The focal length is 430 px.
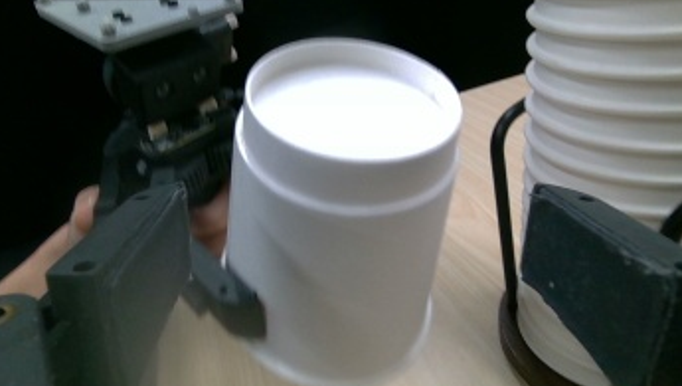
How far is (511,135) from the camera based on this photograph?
450mm

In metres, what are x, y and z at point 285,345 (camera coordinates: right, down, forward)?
(-0.018, 0.048, 0.137)

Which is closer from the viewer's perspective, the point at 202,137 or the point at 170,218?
the point at 170,218

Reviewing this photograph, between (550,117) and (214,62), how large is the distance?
0.479 feet

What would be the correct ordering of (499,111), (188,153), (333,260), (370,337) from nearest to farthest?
(333,260)
(370,337)
(188,153)
(499,111)

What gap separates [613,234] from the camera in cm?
7.6

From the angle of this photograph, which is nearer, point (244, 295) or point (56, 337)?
point (56, 337)

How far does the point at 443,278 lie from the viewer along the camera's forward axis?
30.1 cm

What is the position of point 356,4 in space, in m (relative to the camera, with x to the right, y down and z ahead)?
(0.031, -0.373, 0.840)

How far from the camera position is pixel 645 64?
132 millimetres

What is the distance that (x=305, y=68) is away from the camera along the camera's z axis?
0.128 metres

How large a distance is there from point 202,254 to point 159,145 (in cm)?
6.6

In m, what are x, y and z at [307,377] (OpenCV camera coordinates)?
(-0.011, 0.060, 0.142)

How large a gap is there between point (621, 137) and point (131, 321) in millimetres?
155

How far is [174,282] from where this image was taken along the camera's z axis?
0.089m

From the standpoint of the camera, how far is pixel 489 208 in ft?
1.175

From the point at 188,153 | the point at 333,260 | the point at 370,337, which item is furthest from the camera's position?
the point at 188,153

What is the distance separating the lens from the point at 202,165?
0.194 meters

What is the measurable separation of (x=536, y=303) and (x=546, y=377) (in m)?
0.037

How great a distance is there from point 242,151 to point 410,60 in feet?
0.192

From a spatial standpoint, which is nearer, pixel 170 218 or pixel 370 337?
pixel 170 218

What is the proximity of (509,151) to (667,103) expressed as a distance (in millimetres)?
299

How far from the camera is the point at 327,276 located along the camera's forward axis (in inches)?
4.50
